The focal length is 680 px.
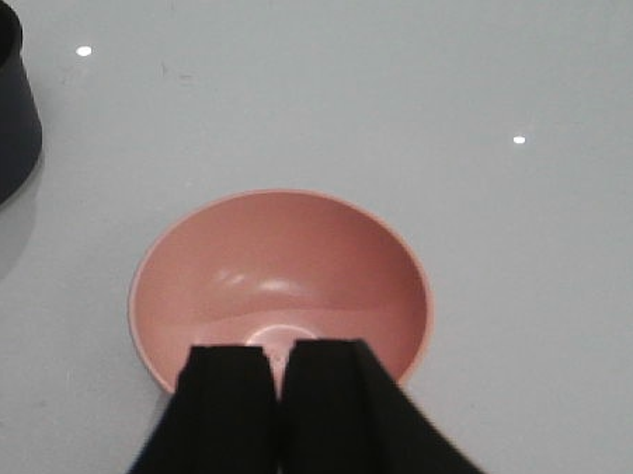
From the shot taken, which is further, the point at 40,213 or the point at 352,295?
the point at 40,213

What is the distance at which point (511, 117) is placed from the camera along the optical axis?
510 millimetres

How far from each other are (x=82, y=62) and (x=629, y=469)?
18.30 inches

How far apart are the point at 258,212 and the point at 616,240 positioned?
0.716ft

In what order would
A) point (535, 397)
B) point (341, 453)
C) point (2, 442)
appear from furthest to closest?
point (535, 397), point (2, 442), point (341, 453)

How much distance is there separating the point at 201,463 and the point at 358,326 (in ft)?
0.959

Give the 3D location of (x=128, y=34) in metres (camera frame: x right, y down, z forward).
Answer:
(-0.161, -0.174, 0.574)

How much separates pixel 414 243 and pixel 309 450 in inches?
13.37

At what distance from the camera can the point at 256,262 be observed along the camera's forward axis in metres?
0.393

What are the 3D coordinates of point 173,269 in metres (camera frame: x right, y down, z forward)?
(-0.077, 0.018, 0.368)

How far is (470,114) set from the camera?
51.1 cm

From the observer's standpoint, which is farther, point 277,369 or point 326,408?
point 277,369

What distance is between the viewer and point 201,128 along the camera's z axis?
491mm

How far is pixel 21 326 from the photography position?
374 mm

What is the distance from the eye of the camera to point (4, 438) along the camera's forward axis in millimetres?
331

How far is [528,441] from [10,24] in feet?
1.217

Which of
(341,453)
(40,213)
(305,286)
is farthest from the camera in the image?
(40,213)

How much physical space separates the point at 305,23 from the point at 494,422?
15.06 inches

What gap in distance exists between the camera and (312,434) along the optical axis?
9.3 cm

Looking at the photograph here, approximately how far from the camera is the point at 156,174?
0.457m

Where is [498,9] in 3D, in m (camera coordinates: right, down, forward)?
(0.161, -0.202, 0.614)

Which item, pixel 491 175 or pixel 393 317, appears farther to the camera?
pixel 491 175

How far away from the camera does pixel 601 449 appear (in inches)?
13.38
